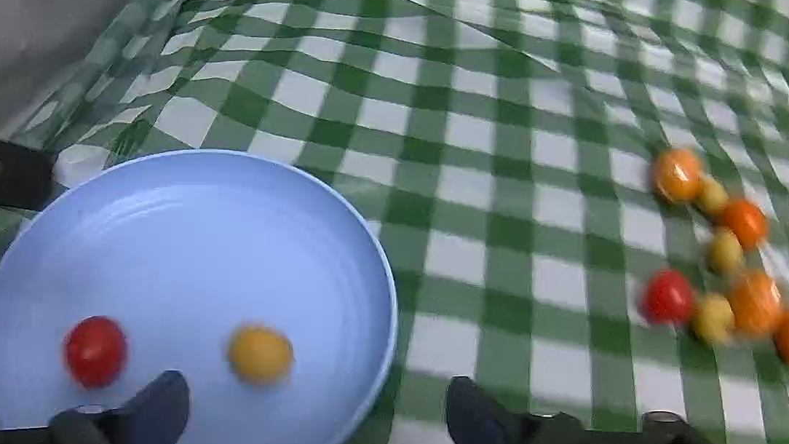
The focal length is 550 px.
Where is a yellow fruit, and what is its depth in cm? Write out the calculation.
Pixel: (259, 352)
Opposite edges: (227, 352), (294, 359)
Span in the image = sqrt((294 - 227)^2 + (359 - 352)^2) = 67 px
True span ≈ 2.9 cm
Depth = focal length * true span / span in the image = 550 * 2.9 / 67 = 23.8 cm
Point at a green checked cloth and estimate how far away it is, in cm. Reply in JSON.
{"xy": [469, 96], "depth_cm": 38.2}
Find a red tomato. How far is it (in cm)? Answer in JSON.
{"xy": [95, 351], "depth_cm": 21.9}
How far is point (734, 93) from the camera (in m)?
0.397
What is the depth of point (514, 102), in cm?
37.9
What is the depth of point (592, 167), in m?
0.340
